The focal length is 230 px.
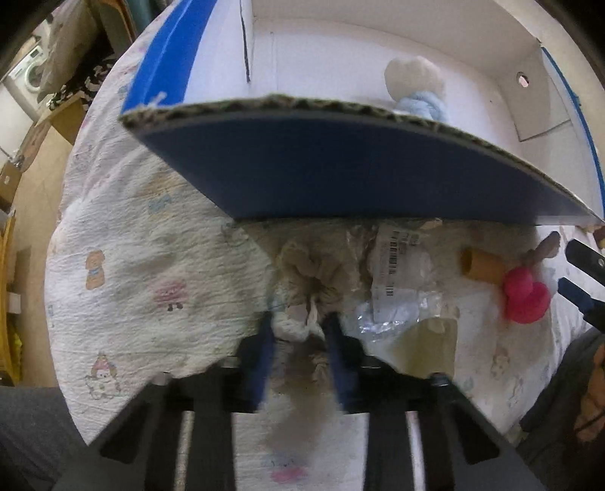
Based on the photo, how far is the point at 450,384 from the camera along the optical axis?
6.0 cm

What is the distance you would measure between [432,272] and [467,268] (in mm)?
38

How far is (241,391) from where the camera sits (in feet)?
0.218

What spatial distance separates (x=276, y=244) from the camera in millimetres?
130

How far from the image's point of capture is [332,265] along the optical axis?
12.8cm

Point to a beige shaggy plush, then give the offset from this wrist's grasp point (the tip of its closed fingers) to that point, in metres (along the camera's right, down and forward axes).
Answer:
[310,264], offset (0.006, -0.031, -0.004)

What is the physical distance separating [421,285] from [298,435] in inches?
4.61

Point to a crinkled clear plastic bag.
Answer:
(397, 287)

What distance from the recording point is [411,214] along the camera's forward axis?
12.5cm

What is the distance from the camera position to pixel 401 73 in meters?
0.106

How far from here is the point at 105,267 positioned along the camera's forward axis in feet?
0.370

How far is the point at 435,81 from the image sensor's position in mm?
100

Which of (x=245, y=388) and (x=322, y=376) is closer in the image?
(x=245, y=388)

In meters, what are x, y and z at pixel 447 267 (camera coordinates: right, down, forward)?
(0.104, 0.007, 0.141)

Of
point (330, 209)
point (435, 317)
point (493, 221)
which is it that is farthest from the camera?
point (493, 221)

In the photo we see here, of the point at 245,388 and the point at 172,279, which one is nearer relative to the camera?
the point at 245,388

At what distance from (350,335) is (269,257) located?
63 millimetres

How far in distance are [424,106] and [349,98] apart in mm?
61

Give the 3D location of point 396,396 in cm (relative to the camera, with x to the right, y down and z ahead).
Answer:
(3.1, 4.5, 6.1)
